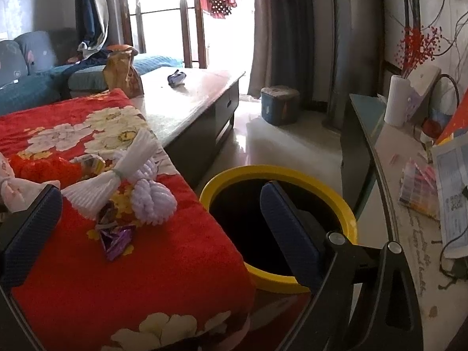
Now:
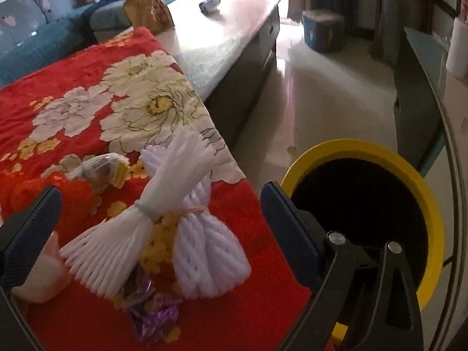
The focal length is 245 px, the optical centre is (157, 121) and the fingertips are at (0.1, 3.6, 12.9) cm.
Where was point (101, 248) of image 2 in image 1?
[87, 188]
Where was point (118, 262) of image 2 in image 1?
[98, 194]
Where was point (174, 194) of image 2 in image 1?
[133, 163]
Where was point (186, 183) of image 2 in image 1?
[141, 157]
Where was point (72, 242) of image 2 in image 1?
[68, 187]
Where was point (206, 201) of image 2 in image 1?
[153, 177]
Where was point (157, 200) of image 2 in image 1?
[123, 165]
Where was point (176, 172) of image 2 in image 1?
[136, 150]
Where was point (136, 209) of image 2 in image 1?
[110, 171]
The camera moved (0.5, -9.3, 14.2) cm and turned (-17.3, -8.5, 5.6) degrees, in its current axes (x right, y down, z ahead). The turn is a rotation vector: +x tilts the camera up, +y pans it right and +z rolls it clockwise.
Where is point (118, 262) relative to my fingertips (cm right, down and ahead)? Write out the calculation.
Match in image 1: (98, 194)
Lens distortion: too large to triangulate
Depth by eye ~ 14.6 cm
Right of the camera ~ -2.7 cm
Down from the camera ~ 9.7 cm
From the fingertips = (right, down, depth) - fingertips = (-2.7, 9.7, 14.6) - (0.1, 3.6, 12.9) = (-2.8, 6.1, 1.7) cm
Between the fingers? no
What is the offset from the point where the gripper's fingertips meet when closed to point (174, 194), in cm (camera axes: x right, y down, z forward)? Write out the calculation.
Match in image 1: (133, 163)
Lens distortion: small
With the camera's turn undone = (133, 163) rotated by (17.3, 8.5, -5.6) degrees = (170, 89)
Parallax in y = 89 - 194 = -105 px
Pixels from centre = 89 - 121 = -32 px
Depth = (focal length * move down - pixels from centre * move ahead) / parallax = (245 * (-9.3) - (-32) * 14.2) / (-105) = (-2278.5 - (-454.4)) / (-105) = -1824.1 / (-105) = 17.4 cm
Right of the camera ~ 1.2 cm
Down from the camera ~ 5.4 cm
From the fingertips = (right, down, depth) - fingertips = (1.2, 5.4, 17.4) - (0.1, 3.6, 12.9) = (1.1, 1.8, 4.5) cm
Between the fingers? no
